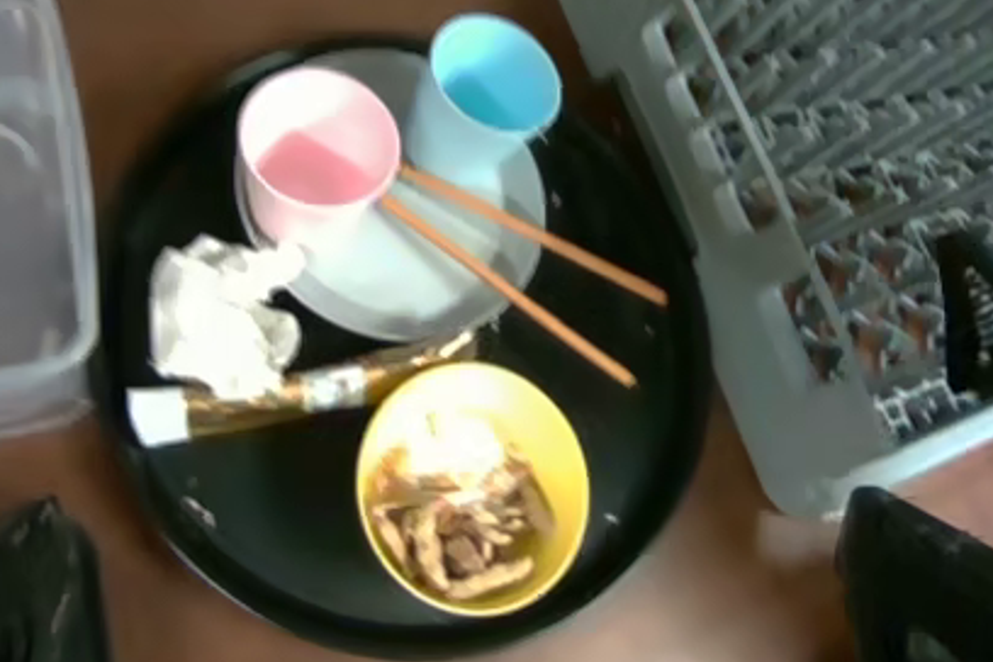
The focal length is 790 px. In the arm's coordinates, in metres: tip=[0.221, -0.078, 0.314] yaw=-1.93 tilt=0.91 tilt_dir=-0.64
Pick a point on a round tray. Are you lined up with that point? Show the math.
Round tray: pixel (247, 492)
Where the gripper would land if it went straight down: (231, 576)
Error right in the picture ≈ 0.005 m
Error up in the picture ≈ 0.039 m
Picture right, in the arm's axes = (cos(yaw), sin(yaw)) = (cos(-1.93), sin(-1.93)) = (-0.352, -0.936)
Picture up, in the arm's axes = (-sin(yaw), cos(yaw)) = (0.936, -0.352)
Move = error right * picture right + error up * picture up = 0.005 * (-0.352, -0.936) + 0.039 * (0.936, -0.352) = (0.035, -0.018) m
Goal = tip + move = (0.221, -0.078) + (0.035, -0.018) = (0.256, -0.096) m
Length of the move = sqrt(0.035^2 + (-0.018)^2) = 0.039 m
Lined up (within 0.02 m)? 0.039 >= 0.02, so no
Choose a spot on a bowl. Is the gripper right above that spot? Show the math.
Bowl: pixel (473, 388)
Where the gripper would land if it went straight down: (231, 576)
Error right in the picture ≈ 0.112 m
Error up in the picture ≈ 0.094 m
Picture right, in the arm's axes = (cos(yaw), sin(yaw)) = (cos(-1.93), sin(-1.93)) = (-0.352, -0.936)
Picture up, in the arm's axes = (-sin(yaw), cos(yaw)) = (0.936, -0.352)
Move = error right * picture right + error up * picture up = 0.112 * (-0.352, -0.936) + 0.094 * (0.936, -0.352) = (0.049, -0.138) m
Goal = tip + move = (0.221, -0.078) + (0.049, -0.138) = (0.270, -0.216) m
Length of the move = sqrt(0.049^2 + (-0.138)^2) = 0.146 m
Lined up (within 0.02 m)? 0.146 >= 0.02, so no
